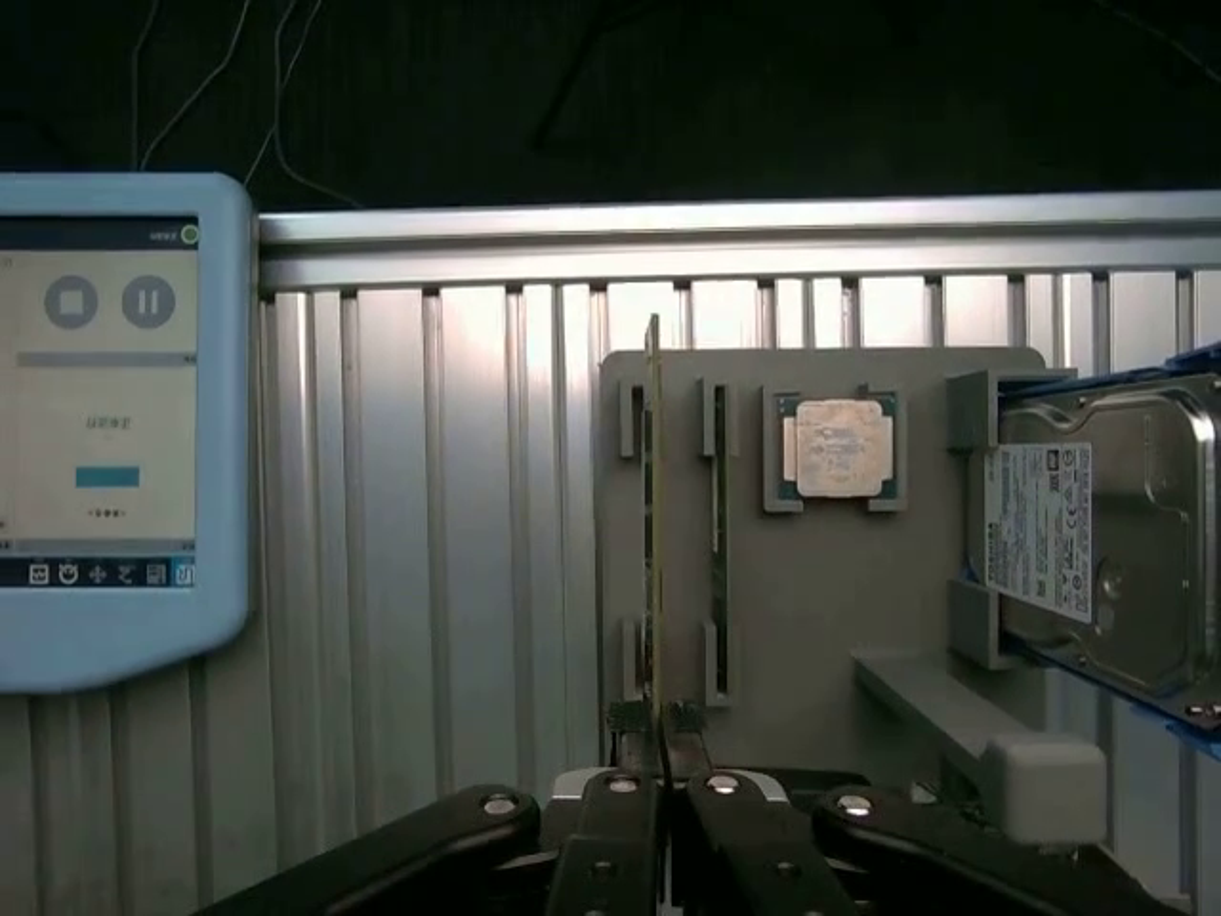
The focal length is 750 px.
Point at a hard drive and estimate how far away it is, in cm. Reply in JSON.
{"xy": [1096, 491], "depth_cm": 24.9}
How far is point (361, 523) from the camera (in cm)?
35.9
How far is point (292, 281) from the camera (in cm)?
35.9
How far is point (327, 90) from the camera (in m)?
1.199
